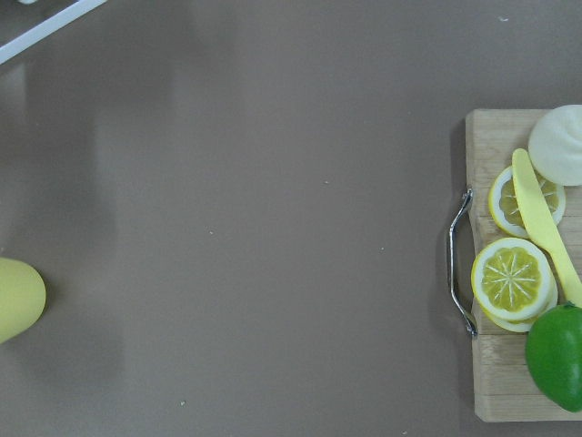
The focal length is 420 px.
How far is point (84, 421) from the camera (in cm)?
33.1
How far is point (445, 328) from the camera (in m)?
0.337
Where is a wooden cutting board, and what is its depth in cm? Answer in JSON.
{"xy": [507, 396], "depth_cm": 31.6}
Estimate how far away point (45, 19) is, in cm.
35.2
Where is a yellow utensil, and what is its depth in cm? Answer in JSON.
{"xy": [534, 209], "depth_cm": 31.8}
